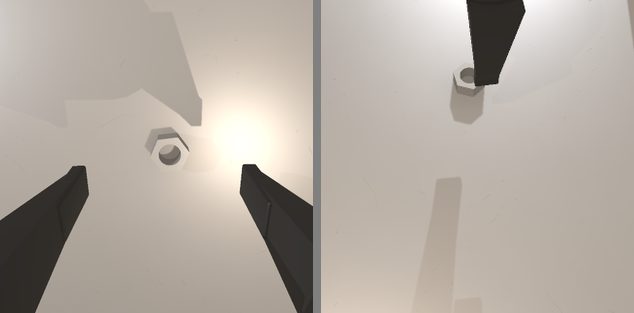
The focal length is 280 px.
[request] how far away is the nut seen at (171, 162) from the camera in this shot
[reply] 219mm.
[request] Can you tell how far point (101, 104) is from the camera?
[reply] 213mm.
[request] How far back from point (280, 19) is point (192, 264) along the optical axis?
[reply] 73mm.
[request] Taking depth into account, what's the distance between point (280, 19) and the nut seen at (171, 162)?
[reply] 125mm.
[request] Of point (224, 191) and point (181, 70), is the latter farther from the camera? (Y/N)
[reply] N.
